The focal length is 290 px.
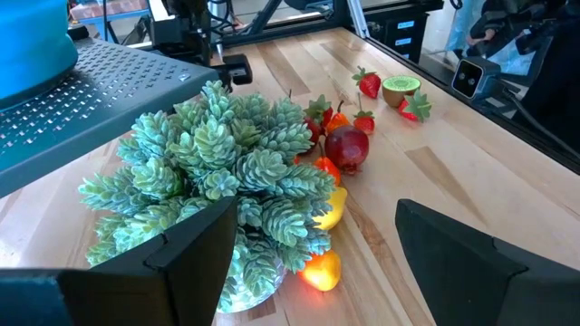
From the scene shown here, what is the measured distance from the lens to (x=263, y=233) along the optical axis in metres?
0.168

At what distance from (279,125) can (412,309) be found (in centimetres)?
16.8

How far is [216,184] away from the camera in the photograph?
0.150m

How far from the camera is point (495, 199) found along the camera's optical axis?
28.7 centimetres

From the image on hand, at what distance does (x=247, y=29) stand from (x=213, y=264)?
2.474 ft

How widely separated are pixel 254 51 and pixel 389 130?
43.1 centimetres

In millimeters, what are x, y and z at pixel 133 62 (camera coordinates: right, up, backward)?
(-147, 97, -271)

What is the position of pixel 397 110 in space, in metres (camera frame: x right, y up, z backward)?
(0.153, 0.079, -0.423)

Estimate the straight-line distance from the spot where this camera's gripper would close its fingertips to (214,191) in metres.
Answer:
0.062

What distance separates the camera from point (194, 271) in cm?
7.0

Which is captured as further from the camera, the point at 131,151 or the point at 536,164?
the point at 536,164

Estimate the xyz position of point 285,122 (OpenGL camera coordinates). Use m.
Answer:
(-0.004, 0.027, -0.185)

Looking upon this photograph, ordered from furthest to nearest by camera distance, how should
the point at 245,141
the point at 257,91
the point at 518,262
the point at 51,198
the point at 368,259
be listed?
the point at 257,91
the point at 51,198
the point at 368,259
the point at 245,141
the point at 518,262

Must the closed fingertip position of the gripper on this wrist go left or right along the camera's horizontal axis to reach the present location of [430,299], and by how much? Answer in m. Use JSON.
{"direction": "right", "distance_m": 0.031}

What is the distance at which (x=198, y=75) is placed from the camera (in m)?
0.225

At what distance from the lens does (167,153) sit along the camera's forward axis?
0.163 metres

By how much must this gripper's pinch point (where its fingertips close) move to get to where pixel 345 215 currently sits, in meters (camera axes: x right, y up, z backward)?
(0.043, -0.030, -0.181)

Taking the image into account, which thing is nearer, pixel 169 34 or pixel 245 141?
pixel 245 141

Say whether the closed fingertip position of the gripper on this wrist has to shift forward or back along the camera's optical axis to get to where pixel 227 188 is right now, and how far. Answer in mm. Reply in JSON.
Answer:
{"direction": "forward", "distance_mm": 39}

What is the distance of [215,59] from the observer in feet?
2.235

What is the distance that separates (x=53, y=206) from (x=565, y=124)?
612 millimetres

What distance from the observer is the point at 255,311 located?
0.227 meters

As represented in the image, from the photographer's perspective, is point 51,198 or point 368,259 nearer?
point 368,259

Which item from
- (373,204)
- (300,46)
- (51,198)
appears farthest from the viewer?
(300,46)

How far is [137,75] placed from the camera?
0.243 metres

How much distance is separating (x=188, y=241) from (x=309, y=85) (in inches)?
18.69

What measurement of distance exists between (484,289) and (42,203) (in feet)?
1.438
